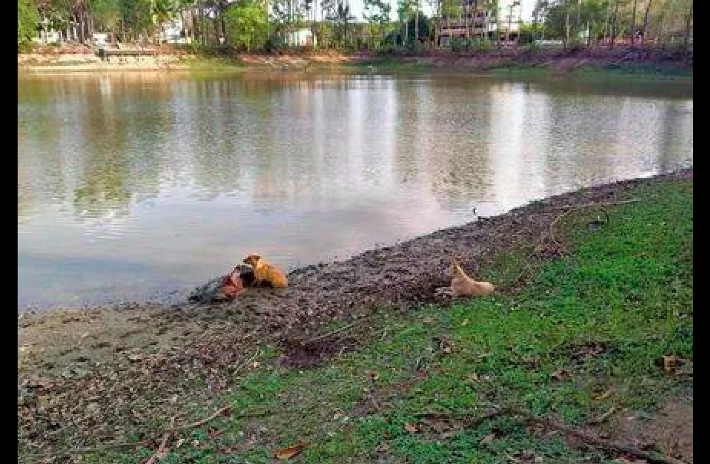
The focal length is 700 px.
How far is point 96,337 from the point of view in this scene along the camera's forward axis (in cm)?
668

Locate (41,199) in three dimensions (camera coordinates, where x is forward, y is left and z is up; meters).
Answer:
(12.76, 5.72, 0.59)

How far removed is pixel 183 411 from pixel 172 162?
41.1 ft

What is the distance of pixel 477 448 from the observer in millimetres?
3949

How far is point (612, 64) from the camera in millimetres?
51781

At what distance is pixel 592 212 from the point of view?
31.6ft

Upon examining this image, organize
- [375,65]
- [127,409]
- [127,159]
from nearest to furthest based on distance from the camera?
[127,409] → [127,159] → [375,65]

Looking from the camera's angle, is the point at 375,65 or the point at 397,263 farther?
the point at 375,65

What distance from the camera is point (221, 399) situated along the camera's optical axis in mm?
5082

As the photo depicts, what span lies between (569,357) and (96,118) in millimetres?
23182

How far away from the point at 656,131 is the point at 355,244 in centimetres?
1491

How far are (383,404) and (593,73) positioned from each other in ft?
170

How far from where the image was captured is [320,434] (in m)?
4.38

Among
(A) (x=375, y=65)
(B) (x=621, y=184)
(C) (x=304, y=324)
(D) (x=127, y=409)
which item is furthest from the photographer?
(A) (x=375, y=65)

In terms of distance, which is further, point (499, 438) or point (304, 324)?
point (304, 324)

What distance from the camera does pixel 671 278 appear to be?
20.4 feet

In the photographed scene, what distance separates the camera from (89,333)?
22.3 ft

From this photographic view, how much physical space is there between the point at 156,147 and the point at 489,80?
1378 inches

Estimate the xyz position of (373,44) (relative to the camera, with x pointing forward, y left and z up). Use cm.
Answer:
(7656, -202, 2062)

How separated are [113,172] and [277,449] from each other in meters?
12.4

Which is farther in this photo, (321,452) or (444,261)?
(444,261)

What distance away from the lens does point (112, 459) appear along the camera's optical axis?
434 centimetres

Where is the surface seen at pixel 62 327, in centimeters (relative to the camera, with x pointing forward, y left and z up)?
(698, 293, -96)
